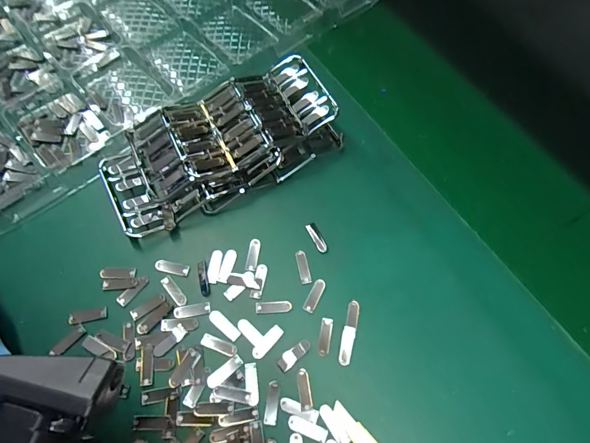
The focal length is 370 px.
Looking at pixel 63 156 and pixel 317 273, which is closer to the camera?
pixel 317 273

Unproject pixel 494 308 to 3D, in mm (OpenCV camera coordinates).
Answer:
(158, 69, 291)

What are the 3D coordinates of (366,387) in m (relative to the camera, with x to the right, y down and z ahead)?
(0.052, 0.121, 0.269)

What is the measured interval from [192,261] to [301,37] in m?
0.286

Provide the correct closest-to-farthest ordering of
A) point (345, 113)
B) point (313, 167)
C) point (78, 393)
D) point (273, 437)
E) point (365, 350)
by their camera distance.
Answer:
point (78, 393)
point (273, 437)
point (365, 350)
point (313, 167)
point (345, 113)

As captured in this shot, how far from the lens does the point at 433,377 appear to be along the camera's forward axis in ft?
0.894

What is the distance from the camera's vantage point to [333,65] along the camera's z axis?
0.484 metres

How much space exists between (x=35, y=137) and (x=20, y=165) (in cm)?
3.4

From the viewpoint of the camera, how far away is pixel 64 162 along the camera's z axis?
13.43 inches

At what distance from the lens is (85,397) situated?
0.639ft

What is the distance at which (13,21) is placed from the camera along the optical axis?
0.415 meters

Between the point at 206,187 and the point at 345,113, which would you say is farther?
the point at 345,113

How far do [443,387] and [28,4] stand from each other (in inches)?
23.37

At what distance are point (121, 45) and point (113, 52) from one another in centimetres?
1.3

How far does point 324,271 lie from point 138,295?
0.151 metres

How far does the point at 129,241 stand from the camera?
1.054ft

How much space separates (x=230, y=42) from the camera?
416 mm

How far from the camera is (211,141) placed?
332 mm

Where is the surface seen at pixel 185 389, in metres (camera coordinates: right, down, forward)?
(-0.078, 0.121, 0.264)

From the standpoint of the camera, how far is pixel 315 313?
0.291 metres

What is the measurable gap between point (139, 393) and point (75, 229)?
0.512 feet

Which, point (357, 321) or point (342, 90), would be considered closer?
point (357, 321)

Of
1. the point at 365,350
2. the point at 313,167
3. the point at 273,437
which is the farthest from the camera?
the point at 313,167
